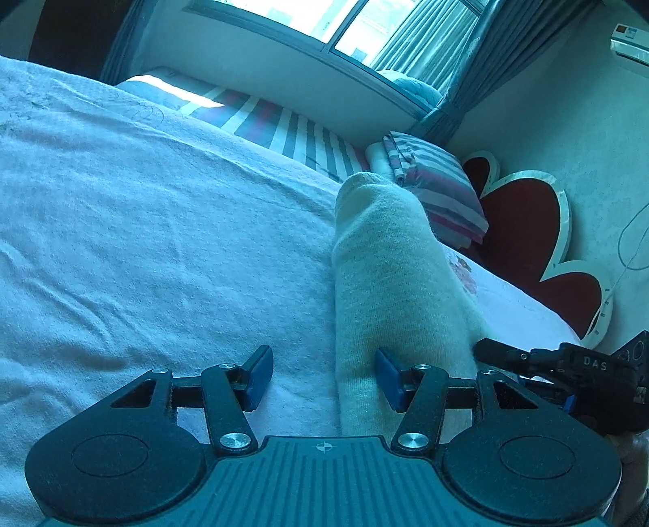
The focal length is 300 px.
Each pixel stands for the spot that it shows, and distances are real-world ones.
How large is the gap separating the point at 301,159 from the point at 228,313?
113.1 centimetres

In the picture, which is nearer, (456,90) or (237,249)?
(237,249)

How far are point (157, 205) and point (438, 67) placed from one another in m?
3.186

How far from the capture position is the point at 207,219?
0.199 meters

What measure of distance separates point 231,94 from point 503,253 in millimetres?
1662

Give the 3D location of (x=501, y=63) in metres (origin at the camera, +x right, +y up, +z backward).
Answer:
(1.109, 1.316, -1.239)

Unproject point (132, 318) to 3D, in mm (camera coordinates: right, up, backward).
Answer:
(-88, -18, -124)

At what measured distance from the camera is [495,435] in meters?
0.060

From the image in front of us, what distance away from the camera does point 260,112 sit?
4.475ft

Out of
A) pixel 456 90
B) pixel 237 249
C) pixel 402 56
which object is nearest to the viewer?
pixel 237 249

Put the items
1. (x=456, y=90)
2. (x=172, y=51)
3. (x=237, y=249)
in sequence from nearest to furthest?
(x=237, y=249) → (x=172, y=51) → (x=456, y=90)

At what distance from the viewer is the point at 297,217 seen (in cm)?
25.7

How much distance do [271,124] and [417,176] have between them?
71.6cm

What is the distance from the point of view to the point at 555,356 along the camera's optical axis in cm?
16.2

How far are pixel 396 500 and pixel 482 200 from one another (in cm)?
185.9

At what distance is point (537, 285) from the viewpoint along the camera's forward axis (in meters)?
1.118

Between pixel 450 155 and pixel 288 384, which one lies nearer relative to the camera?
pixel 288 384

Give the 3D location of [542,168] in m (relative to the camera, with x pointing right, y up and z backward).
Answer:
(1.242, 0.623, -1.274)

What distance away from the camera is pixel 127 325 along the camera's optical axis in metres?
0.120

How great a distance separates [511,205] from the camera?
1.353m

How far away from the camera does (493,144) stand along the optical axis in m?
1.638

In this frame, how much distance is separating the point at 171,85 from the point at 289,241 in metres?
1.422

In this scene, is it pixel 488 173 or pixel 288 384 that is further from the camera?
pixel 488 173
